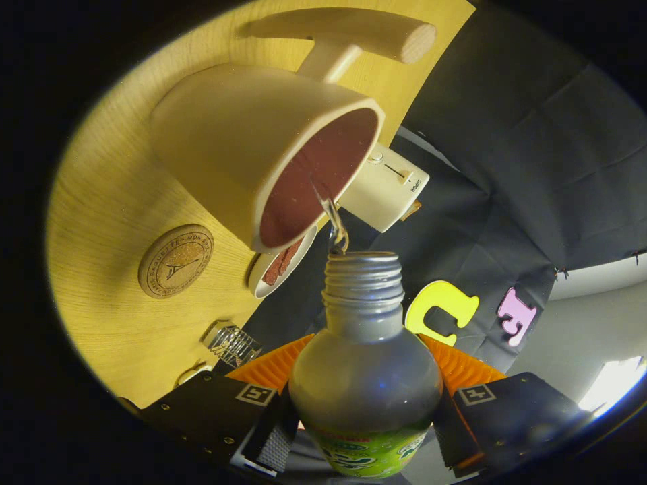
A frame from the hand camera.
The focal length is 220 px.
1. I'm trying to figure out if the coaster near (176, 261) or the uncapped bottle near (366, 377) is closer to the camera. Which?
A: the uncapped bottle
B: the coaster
A: the uncapped bottle
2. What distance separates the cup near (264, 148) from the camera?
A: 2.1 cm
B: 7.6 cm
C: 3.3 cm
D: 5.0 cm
D: 5.0 cm
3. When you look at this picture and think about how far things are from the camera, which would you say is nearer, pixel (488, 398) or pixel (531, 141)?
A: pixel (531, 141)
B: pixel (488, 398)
B: pixel (488, 398)
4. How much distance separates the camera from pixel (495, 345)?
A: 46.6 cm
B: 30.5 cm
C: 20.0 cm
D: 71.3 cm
D: 71.3 cm
